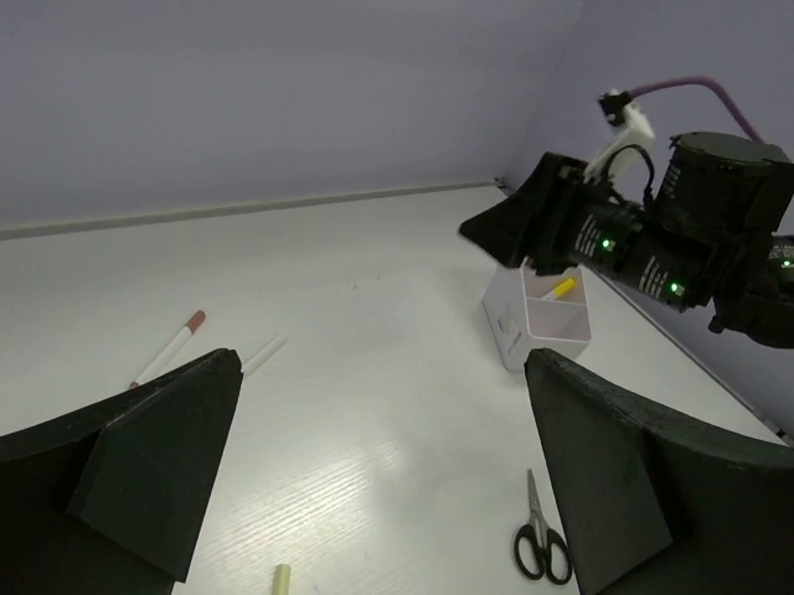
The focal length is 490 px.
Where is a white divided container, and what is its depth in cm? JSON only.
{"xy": [527, 322], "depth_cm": 59.7}
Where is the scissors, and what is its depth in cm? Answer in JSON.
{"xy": [536, 532], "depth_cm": 48.5}
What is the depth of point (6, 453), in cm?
7.1
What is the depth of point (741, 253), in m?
0.319
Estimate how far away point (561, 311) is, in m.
0.629
